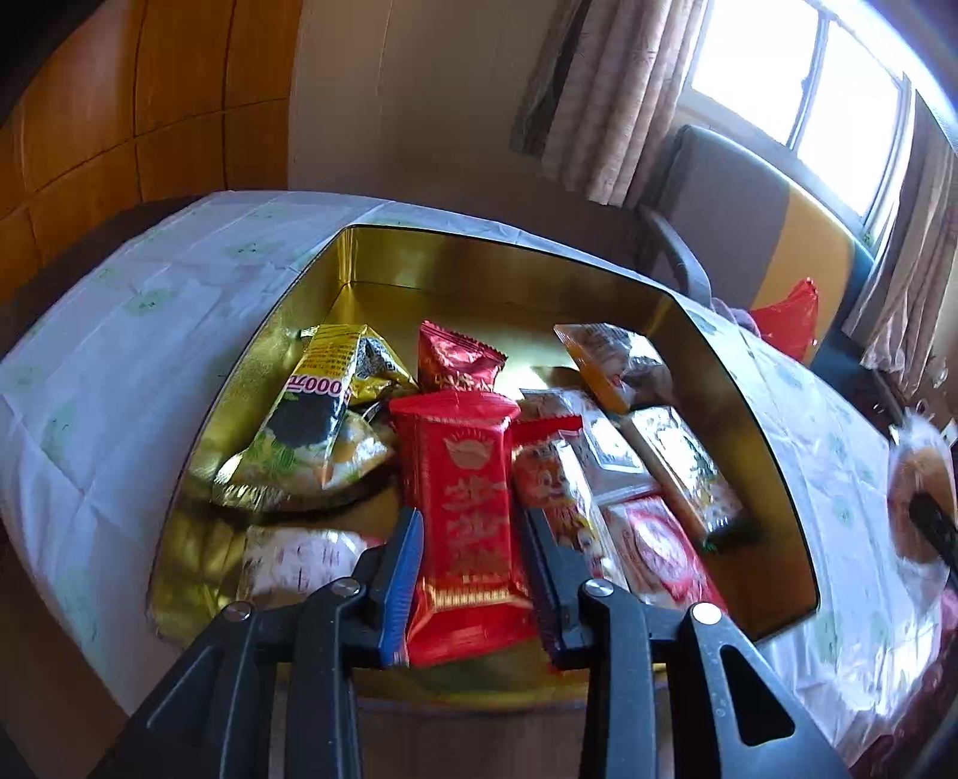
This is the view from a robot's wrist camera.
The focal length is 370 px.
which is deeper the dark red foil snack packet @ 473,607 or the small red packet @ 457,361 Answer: the small red packet
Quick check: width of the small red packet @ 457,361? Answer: roughly 43 mm
